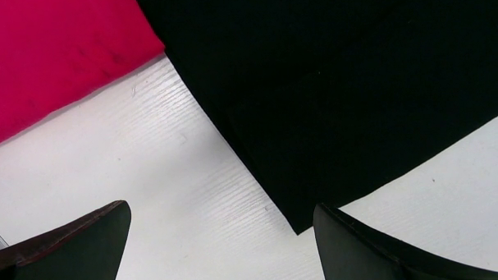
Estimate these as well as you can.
- Figure out the distance from the fingertips to the red cloth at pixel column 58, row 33. (in metres)
- 0.163 meters
